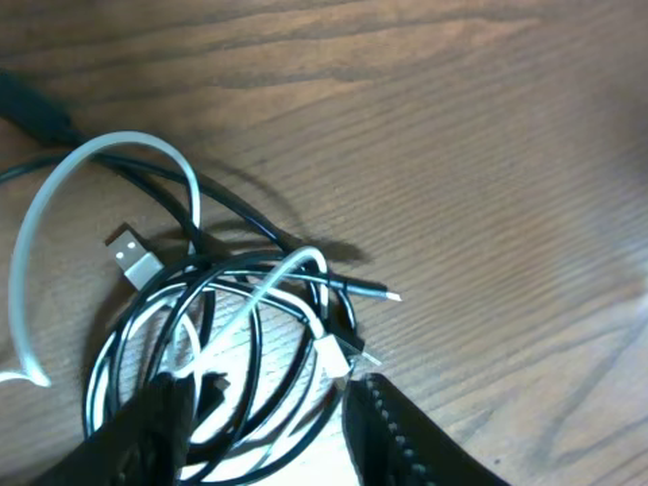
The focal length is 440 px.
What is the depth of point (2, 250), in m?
0.17
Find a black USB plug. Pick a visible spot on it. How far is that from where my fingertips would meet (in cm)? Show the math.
Where the fingertips would meet: at (266, 399), depth ≈ 9.5 cm
Black USB plug: at (7, 96), depth ≈ 15.4 cm
Forward = object depth - fingertip depth = 15.4 - 9.5 = 5.9 cm
Right of the fingertips ≈ -9.2 cm
Down from the fingertips ≈ -8.6 cm
Total distance = √(forward² + right² + down²) = √(5.9² + (-9.2)² + (-8.6)²) = 13.9 cm
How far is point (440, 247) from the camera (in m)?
0.22
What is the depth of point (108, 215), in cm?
17.6
